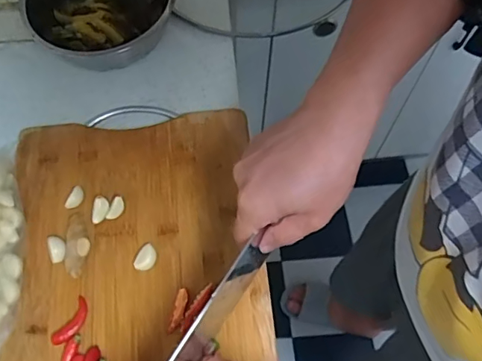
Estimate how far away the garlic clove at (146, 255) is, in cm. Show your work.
Edge pixels: (145, 243), (145, 271)
Actual span ~ 2.7 cm
Apparent span = 271 - 243 = 28 px
Focal length ~ 490 px
Distance from the camera = focal length * actual span / apparent span = 490 * 2.7 / 28 = 47.2 cm
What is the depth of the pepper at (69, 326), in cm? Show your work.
Edge pixels: (86, 300), (53, 345)
Actual span ~ 5.2 cm
Apparent span = sqrt((86 - 53)**2 + (345 - 300)**2) = 56 px
Distance from the camera = focal length * actual span / apparent span = 490 * 5.2 / 56 = 45.5 cm
